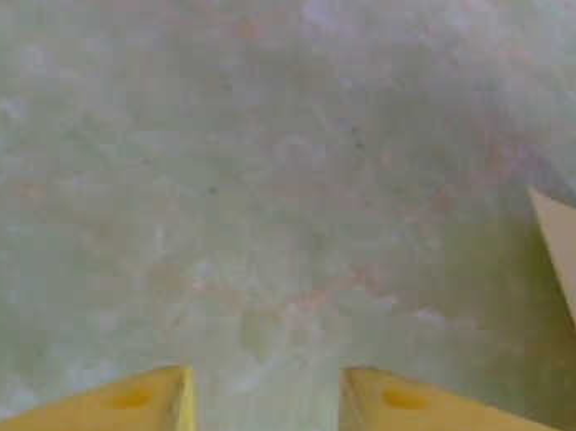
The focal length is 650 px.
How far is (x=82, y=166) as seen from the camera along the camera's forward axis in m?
0.23

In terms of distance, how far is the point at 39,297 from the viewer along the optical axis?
8.33 inches

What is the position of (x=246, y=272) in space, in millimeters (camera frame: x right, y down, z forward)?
(-16, 21, 252)

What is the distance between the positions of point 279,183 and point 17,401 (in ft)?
0.42

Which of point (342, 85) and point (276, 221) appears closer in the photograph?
point (276, 221)

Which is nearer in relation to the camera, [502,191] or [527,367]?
[527,367]

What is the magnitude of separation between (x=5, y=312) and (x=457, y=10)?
11.15 inches

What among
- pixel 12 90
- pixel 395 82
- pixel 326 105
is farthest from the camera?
pixel 395 82

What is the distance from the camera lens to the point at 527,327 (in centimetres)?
31.6

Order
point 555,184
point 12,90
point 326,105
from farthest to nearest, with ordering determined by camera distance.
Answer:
point 555,184, point 326,105, point 12,90

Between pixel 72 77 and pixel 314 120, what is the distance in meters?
0.11

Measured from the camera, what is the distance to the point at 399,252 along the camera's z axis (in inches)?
11.46

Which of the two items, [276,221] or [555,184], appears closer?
[276,221]

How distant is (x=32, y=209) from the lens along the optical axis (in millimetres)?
218

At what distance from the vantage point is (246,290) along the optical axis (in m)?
0.25

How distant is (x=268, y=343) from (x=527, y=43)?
253mm

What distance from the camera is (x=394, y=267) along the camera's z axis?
28.7 centimetres

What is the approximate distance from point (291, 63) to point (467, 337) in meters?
0.14

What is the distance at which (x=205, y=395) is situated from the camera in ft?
0.76

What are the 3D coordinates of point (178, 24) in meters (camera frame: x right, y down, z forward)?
(-0.046, -0.081, 0.268)

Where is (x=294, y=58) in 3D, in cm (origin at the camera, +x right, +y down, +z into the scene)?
(0.3, -7.2, 29.4)

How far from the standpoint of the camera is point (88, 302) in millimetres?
219

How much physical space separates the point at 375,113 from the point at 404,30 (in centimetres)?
5.9
